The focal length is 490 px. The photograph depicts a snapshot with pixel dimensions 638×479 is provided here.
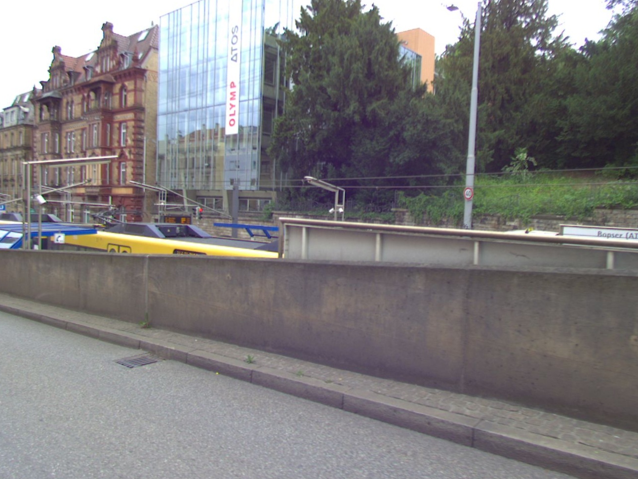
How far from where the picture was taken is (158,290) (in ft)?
23.3

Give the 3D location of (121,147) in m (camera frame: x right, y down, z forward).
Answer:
(-19.15, -8.67, 47.59)

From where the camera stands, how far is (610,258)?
3637mm

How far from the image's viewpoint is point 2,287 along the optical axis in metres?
11.6

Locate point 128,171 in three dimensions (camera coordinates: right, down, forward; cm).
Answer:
(-1822, -629, 4705)

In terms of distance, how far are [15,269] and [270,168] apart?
86.1ft

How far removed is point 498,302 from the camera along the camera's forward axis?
3.86m

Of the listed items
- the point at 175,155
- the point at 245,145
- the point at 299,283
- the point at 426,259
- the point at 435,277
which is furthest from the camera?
the point at 175,155

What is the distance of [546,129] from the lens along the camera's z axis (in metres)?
31.4

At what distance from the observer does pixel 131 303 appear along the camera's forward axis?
7.64m

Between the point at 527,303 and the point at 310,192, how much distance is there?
99.9ft

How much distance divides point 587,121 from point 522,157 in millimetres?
4042

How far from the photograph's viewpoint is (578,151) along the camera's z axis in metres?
28.3

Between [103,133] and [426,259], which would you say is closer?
[426,259]

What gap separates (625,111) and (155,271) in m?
24.8

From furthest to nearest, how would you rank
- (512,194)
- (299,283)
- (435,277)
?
(512,194)
(299,283)
(435,277)

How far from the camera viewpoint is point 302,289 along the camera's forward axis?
525 cm

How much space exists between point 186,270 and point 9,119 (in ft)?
252

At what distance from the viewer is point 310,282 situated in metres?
5.14

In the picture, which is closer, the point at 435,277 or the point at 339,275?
the point at 435,277

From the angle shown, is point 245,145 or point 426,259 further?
point 245,145

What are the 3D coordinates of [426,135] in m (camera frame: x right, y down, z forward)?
(5.55, -5.17, 25.23)

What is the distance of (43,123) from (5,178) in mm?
18143
